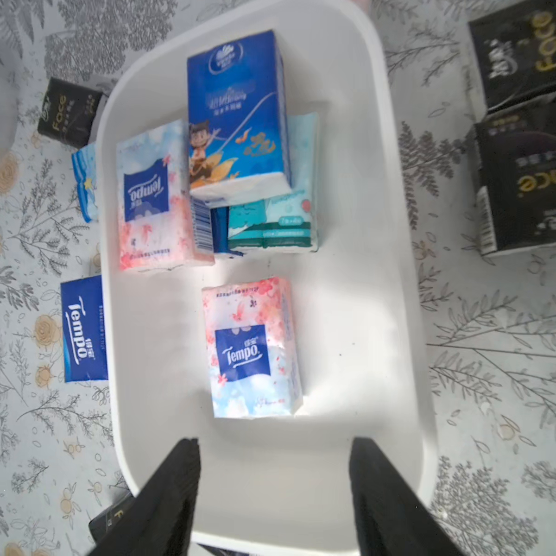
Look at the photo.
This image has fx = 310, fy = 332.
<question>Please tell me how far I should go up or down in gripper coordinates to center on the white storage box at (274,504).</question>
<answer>3.5 in down</answer>
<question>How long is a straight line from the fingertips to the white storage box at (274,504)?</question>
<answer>3.8 in</answer>
